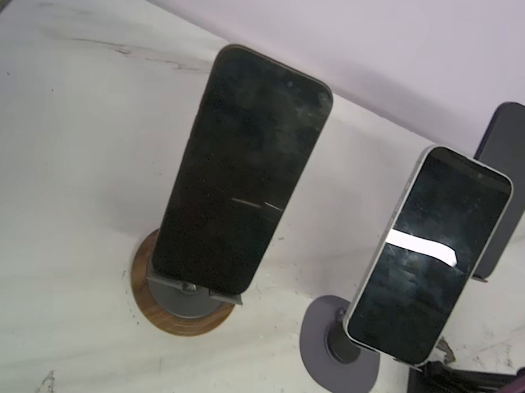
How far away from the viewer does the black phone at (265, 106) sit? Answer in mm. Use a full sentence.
Looking through the camera, the black phone at (265, 106) is about 218 mm away.
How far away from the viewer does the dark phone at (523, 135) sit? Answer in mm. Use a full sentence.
Looking through the camera, the dark phone at (523, 135) is about 329 mm away.
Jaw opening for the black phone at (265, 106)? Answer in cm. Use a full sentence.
Side to side, the width of the black phone at (265, 106) is about 7.0 cm.
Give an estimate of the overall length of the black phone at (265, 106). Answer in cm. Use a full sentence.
Tip to tip, the black phone at (265, 106) measures about 14.4 cm.
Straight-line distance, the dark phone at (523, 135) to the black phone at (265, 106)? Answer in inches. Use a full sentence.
Going straight from the dark phone at (523, 135) to the black phone at (265, 106) covers 10.0 in.
